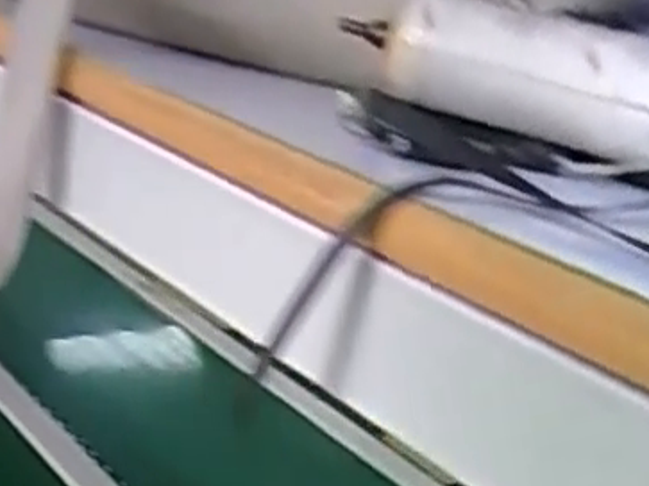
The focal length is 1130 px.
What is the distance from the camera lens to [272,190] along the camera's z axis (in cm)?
30.6

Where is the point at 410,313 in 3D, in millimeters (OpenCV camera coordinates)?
(20, 17, 264)

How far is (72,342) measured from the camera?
191.1cm

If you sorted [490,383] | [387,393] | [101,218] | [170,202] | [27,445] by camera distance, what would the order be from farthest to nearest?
[27,445]
[101,218]
[170,202]
[387,393]
[490,383]

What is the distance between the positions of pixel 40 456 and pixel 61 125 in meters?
0.866

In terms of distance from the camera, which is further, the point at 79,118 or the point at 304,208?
the point at 79,118

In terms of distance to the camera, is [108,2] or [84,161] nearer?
[84,161]

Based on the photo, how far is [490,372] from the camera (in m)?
0.241

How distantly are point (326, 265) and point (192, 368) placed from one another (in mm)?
1481

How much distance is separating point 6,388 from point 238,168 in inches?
40.68

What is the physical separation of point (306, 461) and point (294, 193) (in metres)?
1.262

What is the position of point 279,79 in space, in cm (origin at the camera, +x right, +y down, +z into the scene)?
(-1.8, -6.6, 46.6)

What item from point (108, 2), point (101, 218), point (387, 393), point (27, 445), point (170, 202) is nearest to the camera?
point (387, 393)

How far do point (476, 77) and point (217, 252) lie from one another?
0.362 feet

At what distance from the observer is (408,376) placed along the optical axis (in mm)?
263

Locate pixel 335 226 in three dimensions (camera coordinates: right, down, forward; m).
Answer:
(0.003, -0.004, 0.285)

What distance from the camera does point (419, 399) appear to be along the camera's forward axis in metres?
0.260

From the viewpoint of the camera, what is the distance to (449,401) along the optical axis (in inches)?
9.92

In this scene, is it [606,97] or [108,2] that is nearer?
[606,97]

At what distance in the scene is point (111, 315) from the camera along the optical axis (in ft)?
5.976

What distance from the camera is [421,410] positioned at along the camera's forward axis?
0.259 m

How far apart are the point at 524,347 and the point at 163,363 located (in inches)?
63.41

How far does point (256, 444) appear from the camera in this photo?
5.213 ft
